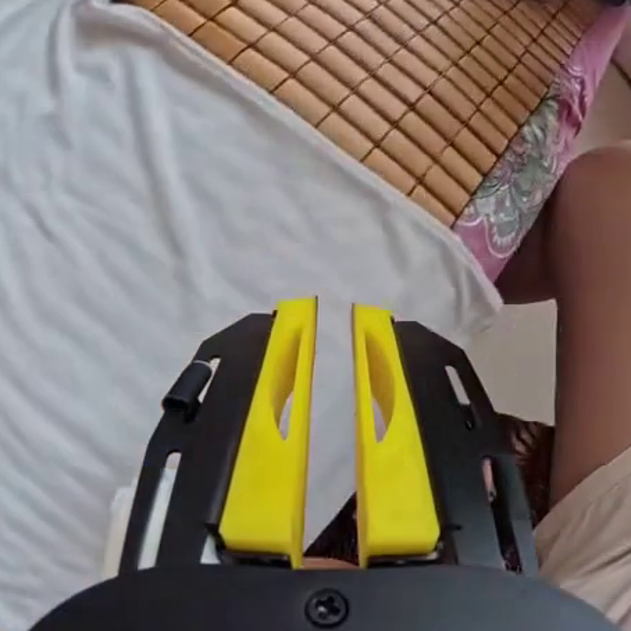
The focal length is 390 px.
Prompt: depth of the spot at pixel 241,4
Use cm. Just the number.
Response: 25.0

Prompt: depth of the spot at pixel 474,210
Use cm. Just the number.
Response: 29.4

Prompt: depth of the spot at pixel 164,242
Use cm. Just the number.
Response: 24.3

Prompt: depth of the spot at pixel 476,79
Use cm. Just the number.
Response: 29.0

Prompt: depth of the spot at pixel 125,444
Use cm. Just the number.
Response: 23.4

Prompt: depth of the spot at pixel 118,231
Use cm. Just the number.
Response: 23.8

